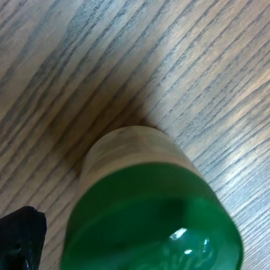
Does the camera see pixel (211, 179) from a shorter distance than the green lid at (155, 218)?
A) No
B) Yes

A

From where the camera is, is pixel (20, 217) the more distant one compared to pixel (175, 46)?
A) Yes
B) No

B

Find the depth of pixel (206, 94).
A) 0.076 meters
B) 0.153 meters

B

What depth does the camera see pixel (131, 79) at?
A) 0.147 meters
B) 0.069 meters

A

please estimate depth for pixel (211, 101)
A) 0.305 meters
B) 0.078 meters
C) 0.601 meters
D) 0.154 meters

D

Compute the depth of pixel (131, 198) in camera coordinates.
A) 0.214 meters
B) 0.351 meters
C) 0.080 meters
D) 0.131 meters

C

